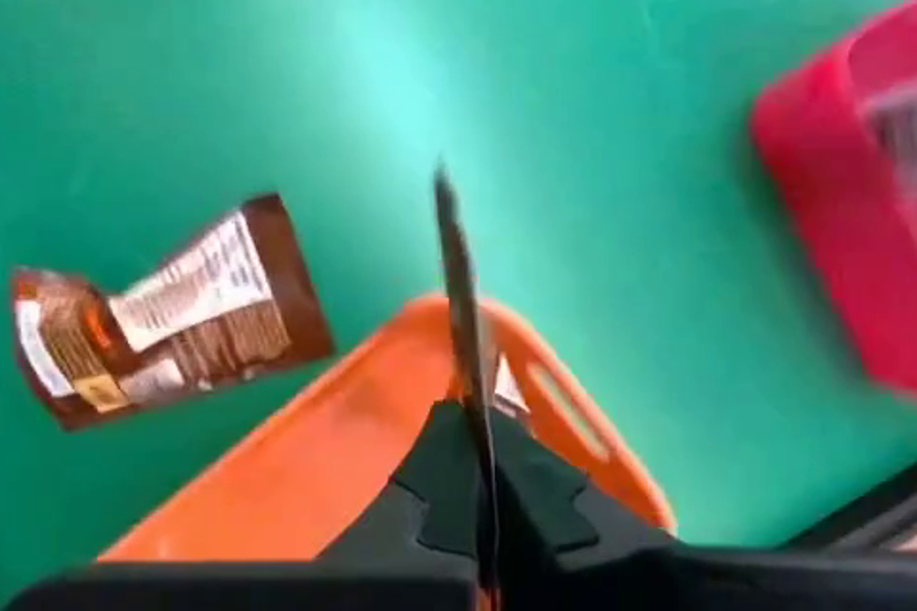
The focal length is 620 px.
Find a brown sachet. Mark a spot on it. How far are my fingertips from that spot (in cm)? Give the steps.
Where the fingertips would meet: pixel (472, 429), depth ≈ 10.9 cm
Brown sachet: pixel (218, 321), depth ≈ 26.6 cm
Ahead = object depth - fingertip depth = 26.6 - 10.9 = 15.7 cm
Right of the fingertips ≈ -9.4 cm
Down from the fingertips ≈ -2.0 cm
Straight-line distance = √(ahead² + right² + down²) = √(15.7² + (-9.4)² + (-2.0)²) = 18.4 cm
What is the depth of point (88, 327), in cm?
24.8
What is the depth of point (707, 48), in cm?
29.8
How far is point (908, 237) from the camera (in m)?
0.24
